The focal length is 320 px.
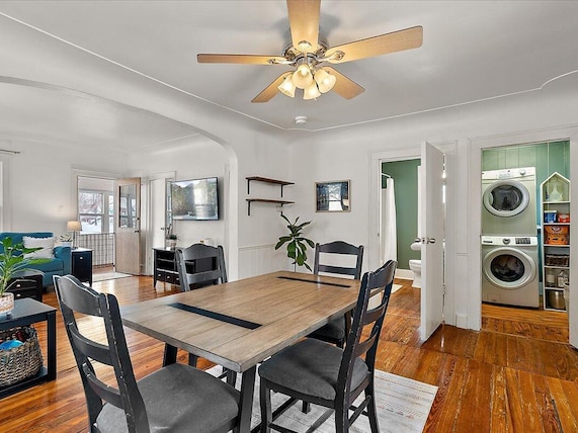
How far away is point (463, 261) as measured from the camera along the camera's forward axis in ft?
11.9

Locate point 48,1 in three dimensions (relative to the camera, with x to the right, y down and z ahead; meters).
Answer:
(-1.29, -1.15, 1.67)

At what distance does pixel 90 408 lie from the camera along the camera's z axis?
47.7 inches

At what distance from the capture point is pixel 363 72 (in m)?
2.56

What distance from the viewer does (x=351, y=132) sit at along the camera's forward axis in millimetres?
4220

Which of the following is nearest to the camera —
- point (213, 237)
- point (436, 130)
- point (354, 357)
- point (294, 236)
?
point (354, 357)

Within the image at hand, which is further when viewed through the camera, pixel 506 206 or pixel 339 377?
pixel 506 206

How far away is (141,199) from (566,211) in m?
6.85

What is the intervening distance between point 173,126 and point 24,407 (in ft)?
11.6

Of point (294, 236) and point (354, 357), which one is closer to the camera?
point (354, 357)

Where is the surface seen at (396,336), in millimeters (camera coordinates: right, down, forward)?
(1087, 1222, 3323)

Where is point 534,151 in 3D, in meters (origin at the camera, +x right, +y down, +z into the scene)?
(3.30, -0.88, 4.46)

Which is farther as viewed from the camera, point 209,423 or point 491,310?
point 491,310

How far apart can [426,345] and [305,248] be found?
194cm

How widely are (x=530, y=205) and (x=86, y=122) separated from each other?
608 cm

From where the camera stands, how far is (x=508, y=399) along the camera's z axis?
2.22m

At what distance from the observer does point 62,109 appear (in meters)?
3.86

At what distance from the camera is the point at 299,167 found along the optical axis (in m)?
4.80

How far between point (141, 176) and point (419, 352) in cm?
595

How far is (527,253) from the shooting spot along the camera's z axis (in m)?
4.31

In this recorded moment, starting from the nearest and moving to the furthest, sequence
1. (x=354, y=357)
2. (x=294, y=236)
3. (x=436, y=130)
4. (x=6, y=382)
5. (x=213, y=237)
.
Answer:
1. (x=354, y=357)
2. (x=6, y=382)
3. (x=436, y=130)
4. (x=294, y=236)
5. (x=213, y=237)

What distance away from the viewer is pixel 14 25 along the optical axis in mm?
1848

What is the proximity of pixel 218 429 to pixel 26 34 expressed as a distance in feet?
8.11
